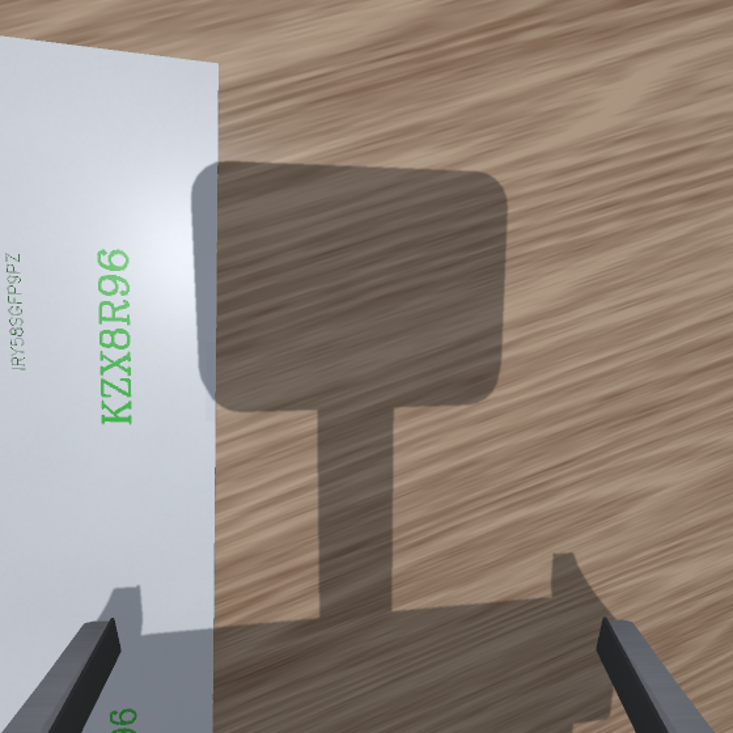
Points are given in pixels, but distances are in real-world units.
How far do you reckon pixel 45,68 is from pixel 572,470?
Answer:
About 13.4 centimetres.
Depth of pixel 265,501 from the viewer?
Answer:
About 11.2 centimetres.
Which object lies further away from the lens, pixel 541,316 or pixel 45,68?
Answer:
Pixel 541,316.
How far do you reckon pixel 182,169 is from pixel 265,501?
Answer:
About 6.8 centimetres.
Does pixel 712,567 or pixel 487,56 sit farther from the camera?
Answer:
Pixel 712,567.
